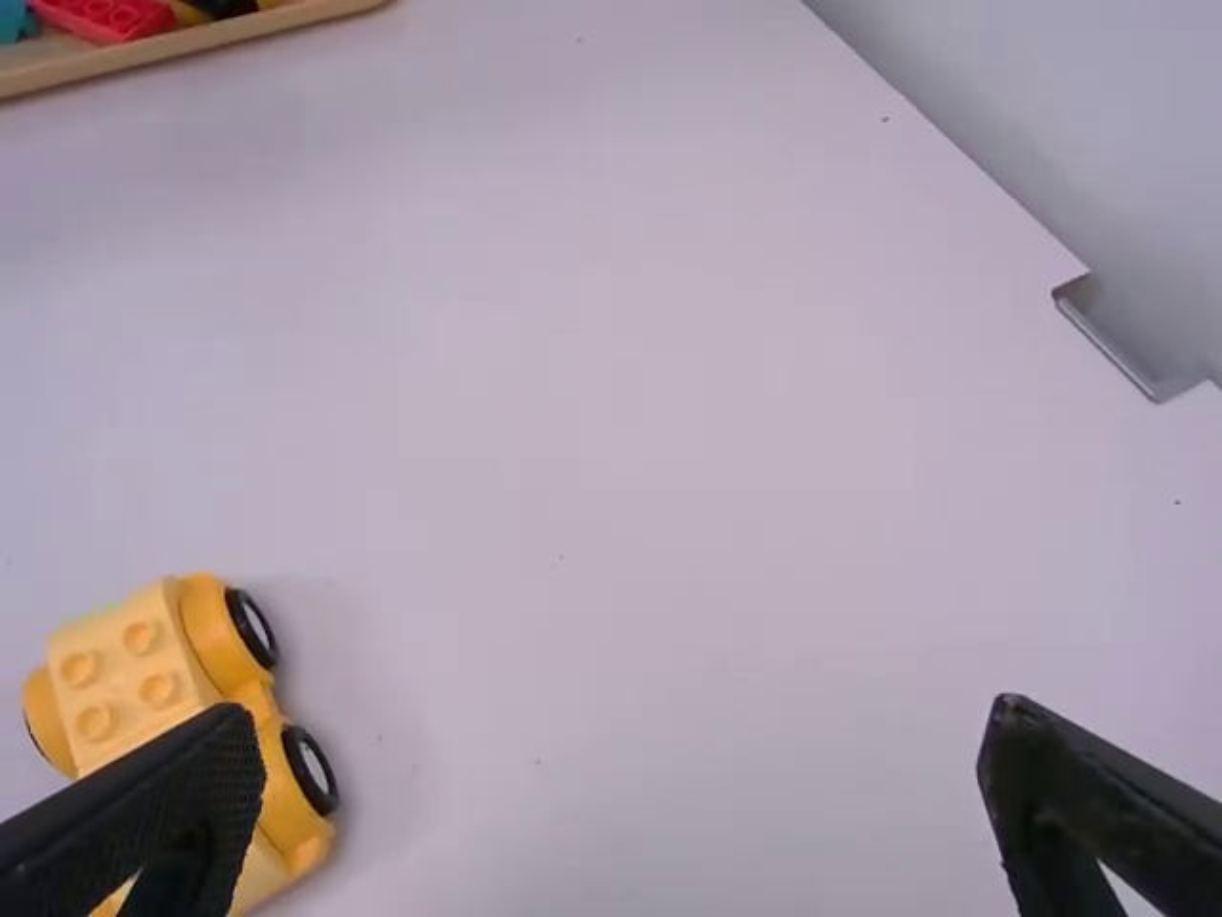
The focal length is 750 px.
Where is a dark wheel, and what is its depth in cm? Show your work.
Location: (308, 763)
Edge pixels: (287, 726), (334, 810)
Size in the image = sqrt((334 - 287)^2 + (810 - 726)^2) = 96 px
Actual size ≈ 2.7 cm
Distance = focal length * actual size / size in the image = 750 * 2.7 / 96 = 21.1 cm
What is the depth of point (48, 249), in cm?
31.8
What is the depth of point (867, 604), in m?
0.256
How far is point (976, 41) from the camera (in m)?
0.369
